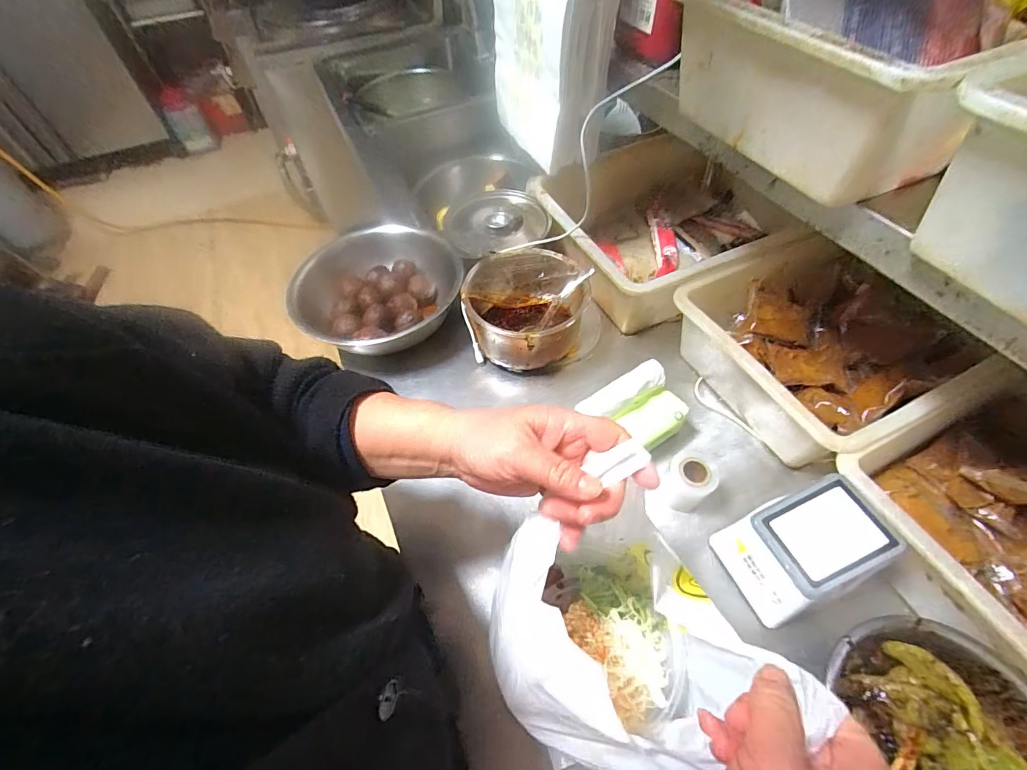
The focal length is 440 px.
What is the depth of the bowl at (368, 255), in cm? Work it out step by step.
Opposite edges: (286, 291), (460, 289)
True size ~ 28.2 cm
Apparent size = sqrt((460 - 286)**2 + (291 - 289)**2) = 174 px
Distance from the camera = focal length * true size / apparent size = 440 * 28.2 / 174 = 71.3 cm
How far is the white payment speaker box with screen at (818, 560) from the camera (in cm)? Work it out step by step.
Opposite edges: (738, 589), (871, 511)
True size ~ 15.8 cm
Apparent size = sqrt((871 - 738)**2 + (589 - 511)**2) = 154 px
Distance from the camera = focal length * true size / apparent size = 440 * 15.8 / 154 = 45.1 cm
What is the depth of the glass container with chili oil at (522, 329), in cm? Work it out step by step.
Opposite edges: (460, 300), (590, 300)
True size ~ 19.5 cm
Apparent size = 590 - 460 = 130 px
Distance from the camera = focal length * true size / apparent size = 440 * 19.5 / 130 = 66.0 cm
